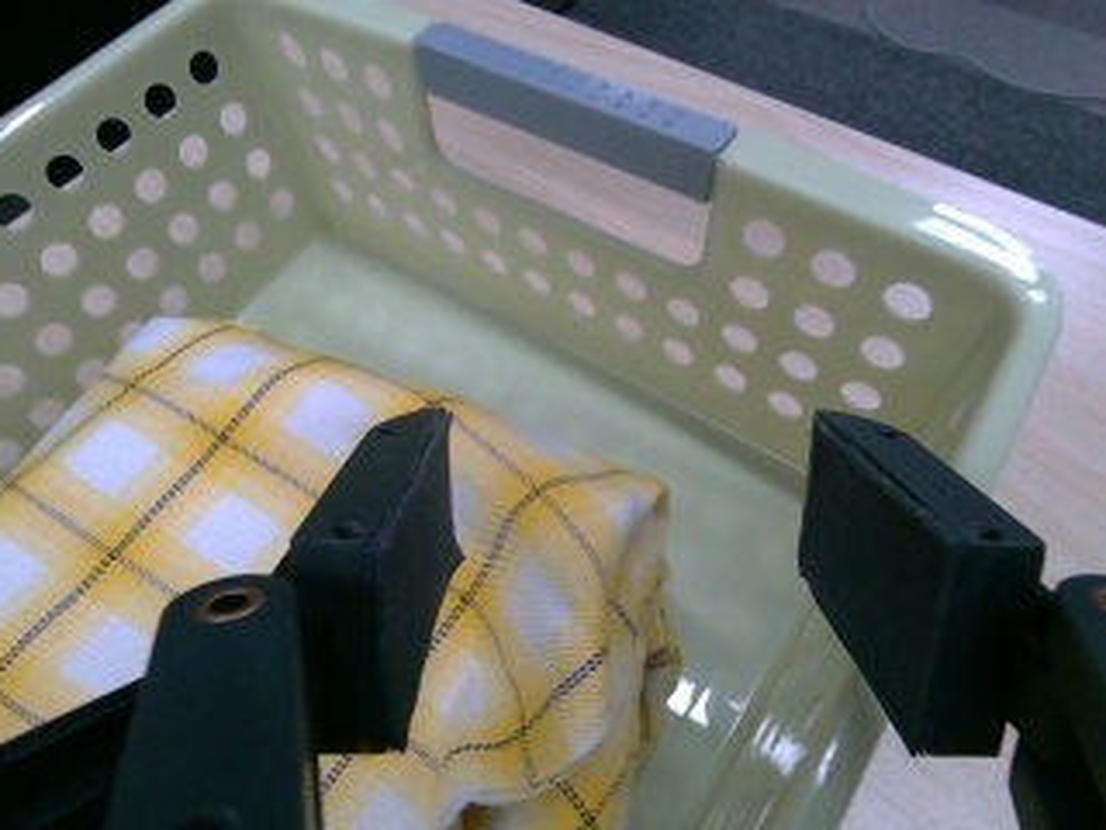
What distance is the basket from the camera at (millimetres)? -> 219 mm
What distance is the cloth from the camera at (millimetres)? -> 145 mm
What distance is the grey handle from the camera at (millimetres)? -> 149 mm
